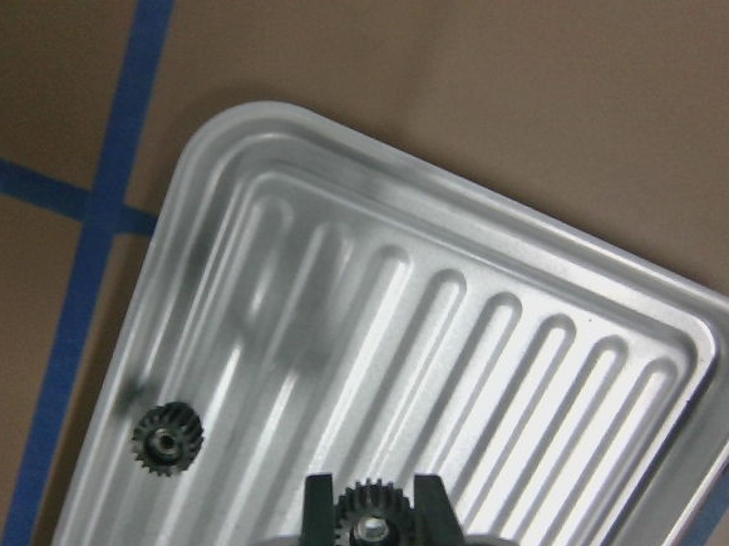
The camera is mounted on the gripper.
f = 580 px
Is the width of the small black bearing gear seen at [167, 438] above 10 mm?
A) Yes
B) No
A
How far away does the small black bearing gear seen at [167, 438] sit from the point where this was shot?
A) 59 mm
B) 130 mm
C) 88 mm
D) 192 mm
D
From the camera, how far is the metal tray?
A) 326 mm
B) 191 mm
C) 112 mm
B
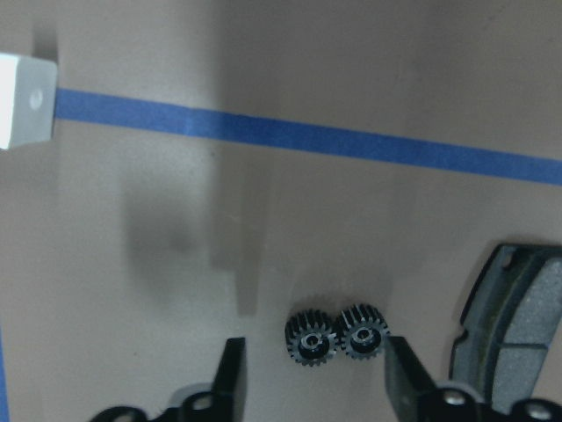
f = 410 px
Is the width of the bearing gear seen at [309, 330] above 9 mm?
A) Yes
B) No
A
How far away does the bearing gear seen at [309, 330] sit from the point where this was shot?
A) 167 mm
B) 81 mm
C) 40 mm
A
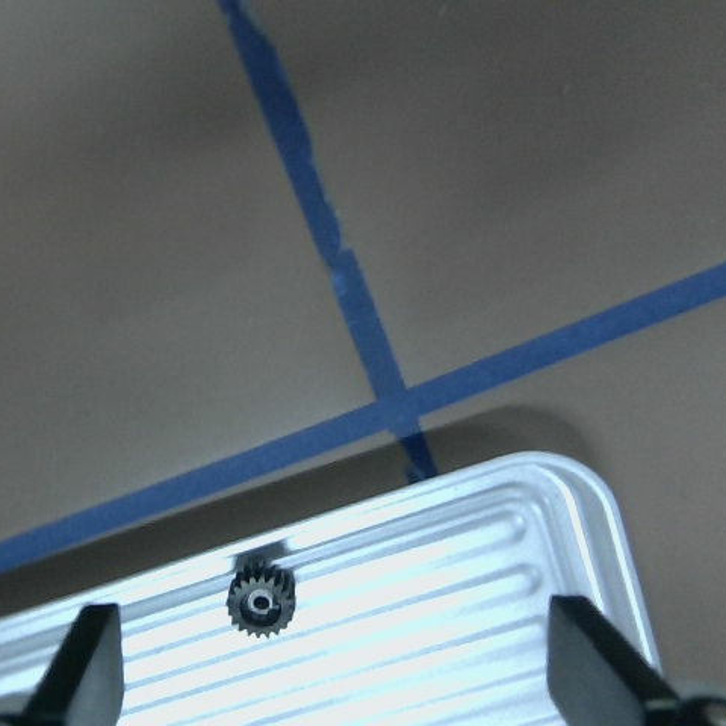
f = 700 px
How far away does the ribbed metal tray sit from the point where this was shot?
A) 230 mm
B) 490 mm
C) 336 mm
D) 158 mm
A
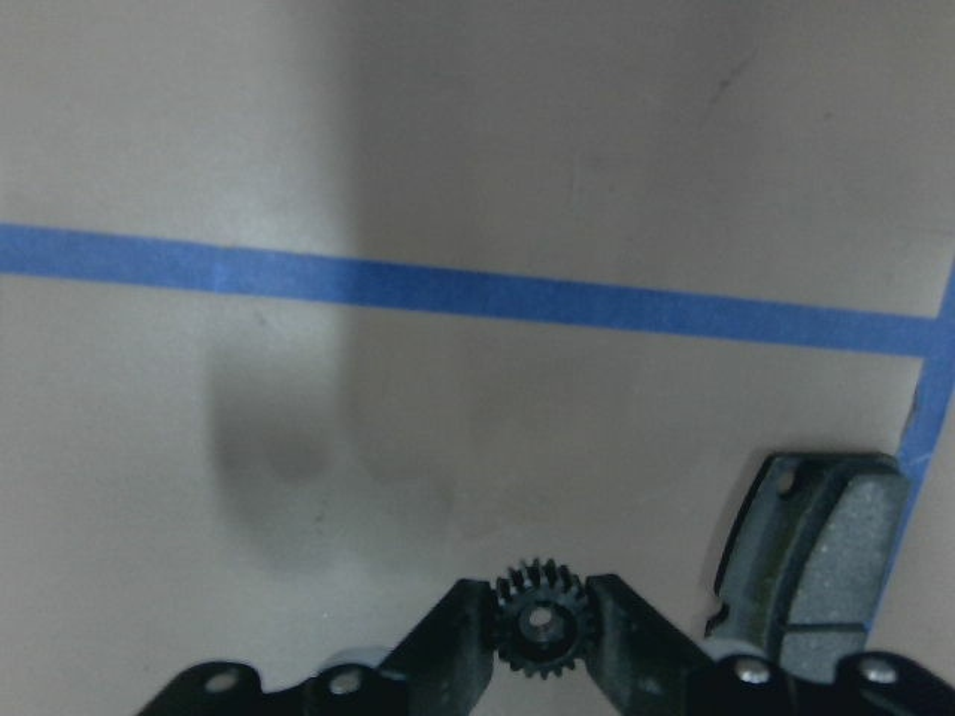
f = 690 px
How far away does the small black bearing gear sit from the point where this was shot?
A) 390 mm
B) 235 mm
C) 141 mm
C
